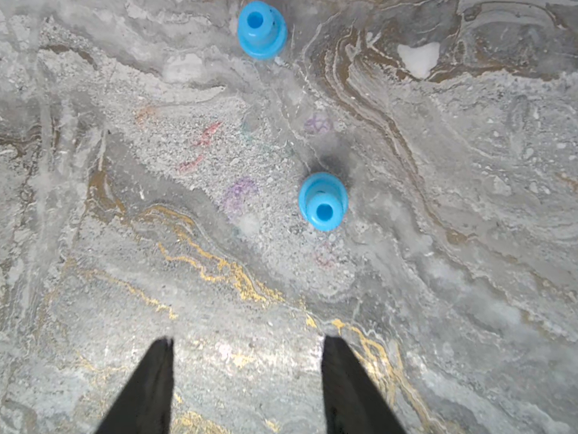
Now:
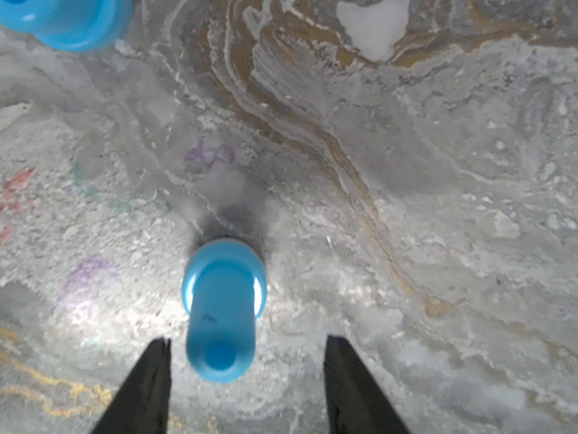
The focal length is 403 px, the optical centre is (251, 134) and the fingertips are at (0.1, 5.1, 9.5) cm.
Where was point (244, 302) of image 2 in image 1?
[331, 217]
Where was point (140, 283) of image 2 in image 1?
[270, 197]
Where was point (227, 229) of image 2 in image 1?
[324, 169]
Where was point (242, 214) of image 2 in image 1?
[334, 161]
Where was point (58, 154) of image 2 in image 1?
[235, 115]
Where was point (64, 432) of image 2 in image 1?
[209, 292]
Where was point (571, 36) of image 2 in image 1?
[538, 72]
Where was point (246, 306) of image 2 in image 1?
[333, 219]
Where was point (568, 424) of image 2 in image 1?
[553, 342]
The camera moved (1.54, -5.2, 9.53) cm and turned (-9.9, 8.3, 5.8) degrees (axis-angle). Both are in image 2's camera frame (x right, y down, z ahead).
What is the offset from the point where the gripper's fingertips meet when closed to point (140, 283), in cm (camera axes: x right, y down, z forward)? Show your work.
In image 1: (270, 197)
Lens distortion: small
With the camera's turn undone = (270, 197) rotated by (9.9, -8.3, -5.8) degrees = (214, 128)
Parallax in y = 128 − 283 = -155 px
Pixels from centre = 128 − 134 = -6 px
Depth = (focal length × move down − pixels from centre × move ahead) / parallax = (403 × (-5.2) − (-6) × 9.53) / (-155) = (-2095.6 − (-57.18)) / (-155) = -2038.42 / (-155) = 13.2 cm
Right of the camera ≈ -3.6 cm
Down from the camera ≈ 4.5 cm
Offset = (right, down, depth) − fingertips = (-3.6, 4.5, 13.2) − (0.1, 5.1, 9.5) = (-3.7, -0.6, 3.7) cm
Between the fingers? no
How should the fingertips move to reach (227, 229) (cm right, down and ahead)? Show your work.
In image 1: (324, 169)
Lens distortion: small
With the camera's turn undone = (324, 169) rotated by (9.9, -8.3, -5.8) degrees = (264, 95)
Parallax in y = 95 − 229 = -134 px
Pixels from centre = 95 − 134 = -39 px
Depth = (focal length × move down − pixels from centre × move ahead) / parallax = (403 × (-5.2) − (-39) × 9.53) / (-134) = (-2095.6 − (-371.67)) / (-134) = -1723.93 / (-134) = 12.9 cm
Right of the camera ≈ -0.8 cm
Down from the camera ≈ 2.8 cm
Offset = (right, down, depth) − fingertips = (-0.8, 2.8, 12.9) − (0.1, 5.1, 9.5) = (-0.9, -2.3, 3.4) cm
Between the fingers? no
